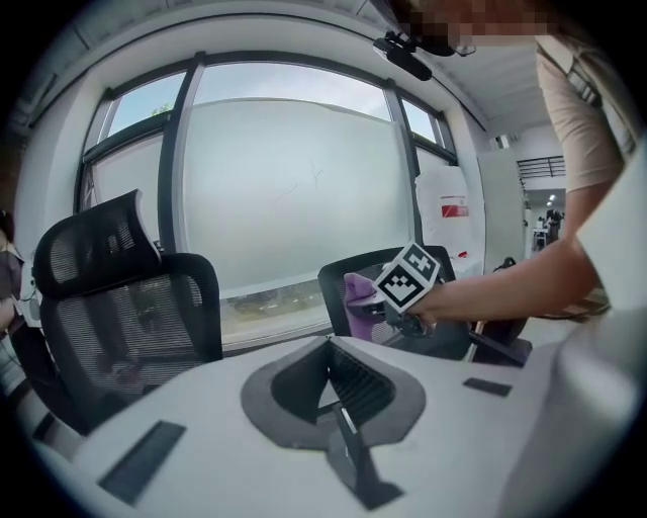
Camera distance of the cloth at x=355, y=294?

319 mm

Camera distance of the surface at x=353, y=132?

957 mm

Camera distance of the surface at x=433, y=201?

655 mm

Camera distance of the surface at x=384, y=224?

1137 mm

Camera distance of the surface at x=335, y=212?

990 mm

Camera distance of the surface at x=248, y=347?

857 mm

